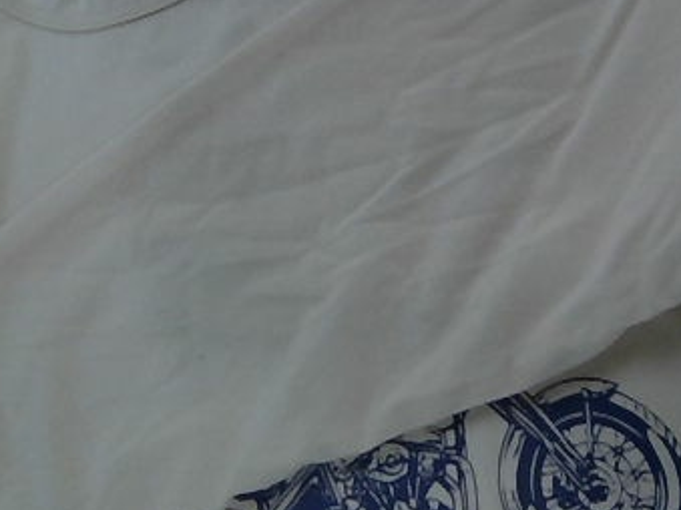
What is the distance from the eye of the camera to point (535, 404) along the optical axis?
0.261 m

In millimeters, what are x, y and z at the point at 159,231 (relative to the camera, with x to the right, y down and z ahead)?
(-59, -8, 316)

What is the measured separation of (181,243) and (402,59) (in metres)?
0.095

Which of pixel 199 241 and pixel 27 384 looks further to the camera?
pixel 27 384

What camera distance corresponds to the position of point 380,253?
27.8 centimetres

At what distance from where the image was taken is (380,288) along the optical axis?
276 millimetres

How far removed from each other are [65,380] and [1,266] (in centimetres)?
4.9

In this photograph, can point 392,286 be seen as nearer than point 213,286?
Yes

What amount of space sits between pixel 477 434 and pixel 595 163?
85mm

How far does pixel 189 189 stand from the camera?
31.1cm

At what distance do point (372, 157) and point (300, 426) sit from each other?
8.4 centimetres

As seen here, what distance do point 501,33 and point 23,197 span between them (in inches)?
7.18

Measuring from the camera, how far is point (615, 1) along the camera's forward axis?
0.813 feet

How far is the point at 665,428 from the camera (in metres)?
0.243

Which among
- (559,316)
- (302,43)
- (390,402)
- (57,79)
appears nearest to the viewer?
(559,316)

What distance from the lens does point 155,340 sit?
31.5 cm

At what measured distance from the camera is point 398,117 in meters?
0.279

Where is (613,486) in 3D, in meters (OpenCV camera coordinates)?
(0.074, 0.063, 0.249)

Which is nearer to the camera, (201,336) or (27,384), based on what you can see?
(201,336)

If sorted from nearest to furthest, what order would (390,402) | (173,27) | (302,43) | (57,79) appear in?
(390,402)
(302,43)
(173,27)
(57,79)

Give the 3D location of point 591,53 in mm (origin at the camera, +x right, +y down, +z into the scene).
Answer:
(70, -57, 252)

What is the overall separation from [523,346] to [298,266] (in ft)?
0.250

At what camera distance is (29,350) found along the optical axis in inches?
13.31
